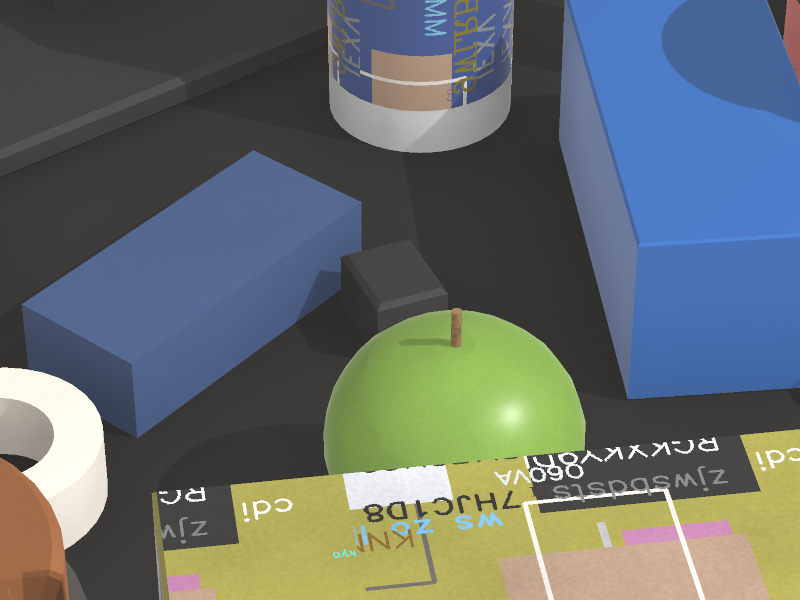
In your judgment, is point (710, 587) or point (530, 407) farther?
point (530, 407)

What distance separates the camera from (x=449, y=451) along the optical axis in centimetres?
66.1

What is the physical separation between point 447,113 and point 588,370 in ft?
0.367

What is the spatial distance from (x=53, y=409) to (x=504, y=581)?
28.7 cm

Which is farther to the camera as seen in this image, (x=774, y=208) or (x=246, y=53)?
(x=246, y=53)

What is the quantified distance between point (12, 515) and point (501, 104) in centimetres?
38.1

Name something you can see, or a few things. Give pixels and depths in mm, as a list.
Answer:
- block [193, 290]: 748 mm

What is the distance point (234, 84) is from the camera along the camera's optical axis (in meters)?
0.872

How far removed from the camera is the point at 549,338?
30.39 inches

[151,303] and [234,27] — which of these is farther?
[234,27]

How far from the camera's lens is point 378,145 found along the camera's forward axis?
0.845 metres

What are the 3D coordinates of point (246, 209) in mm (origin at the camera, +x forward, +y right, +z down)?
(777, -42, -25)

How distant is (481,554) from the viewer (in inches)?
17.99

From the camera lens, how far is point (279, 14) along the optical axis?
886mm

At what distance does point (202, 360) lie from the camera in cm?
74.8

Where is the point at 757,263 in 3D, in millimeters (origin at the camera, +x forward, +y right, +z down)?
(727, 92, -9)

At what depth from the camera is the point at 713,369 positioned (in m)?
0.747

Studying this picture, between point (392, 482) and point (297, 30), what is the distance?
425 millimetres
